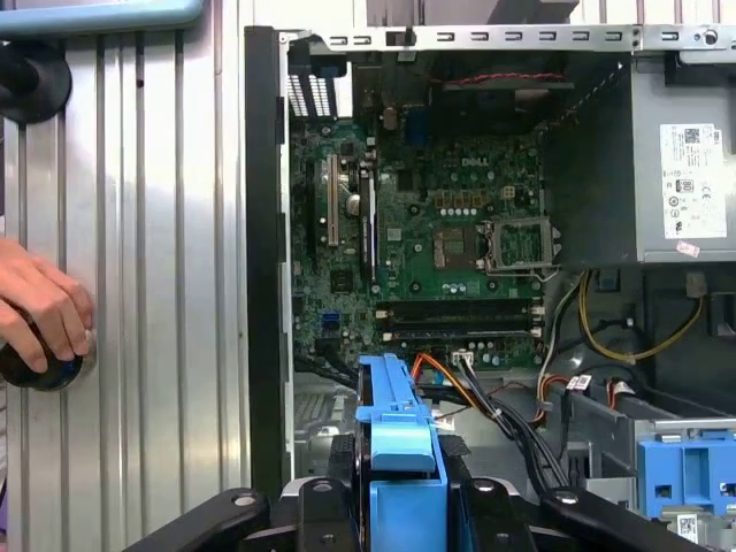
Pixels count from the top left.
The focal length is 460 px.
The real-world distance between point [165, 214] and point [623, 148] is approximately forty-one centimetres.
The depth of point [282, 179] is twenty-nine centimetres.
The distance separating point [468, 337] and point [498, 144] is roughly nineteen centimetres.
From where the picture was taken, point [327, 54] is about thirty-one centimetres away.
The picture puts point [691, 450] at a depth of twenty-nine centimetres.
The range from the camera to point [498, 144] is forty-five centimetres.
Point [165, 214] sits forty-six centimetres from the camera.
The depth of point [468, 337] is forty-three centimetres.
